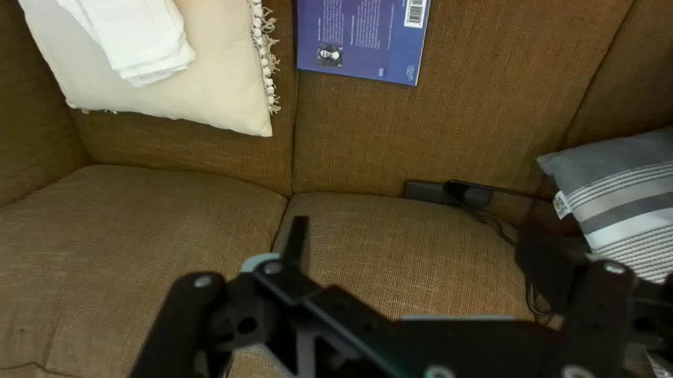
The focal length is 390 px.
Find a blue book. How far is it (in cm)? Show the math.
Location: (363, 42)
Opposite edges: (296, 43), (424, 43)
Apparent size = 424 - 296 = 128 px
Actual size ≈ 23.3 cm
Distance from the camera = focal length · actual size / apparent size = 390 · 23.3 / 128 = 71.0 cm
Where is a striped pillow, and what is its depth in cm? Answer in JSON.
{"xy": [625, 196], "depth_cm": 59.0}
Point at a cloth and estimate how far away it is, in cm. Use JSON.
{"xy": [142, 44], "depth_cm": 56.7}
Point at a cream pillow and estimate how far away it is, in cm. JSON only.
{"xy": [226, 79], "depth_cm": 65.9}
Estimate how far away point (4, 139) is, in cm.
81.2
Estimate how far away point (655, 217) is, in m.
0.556
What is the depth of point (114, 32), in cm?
56.0
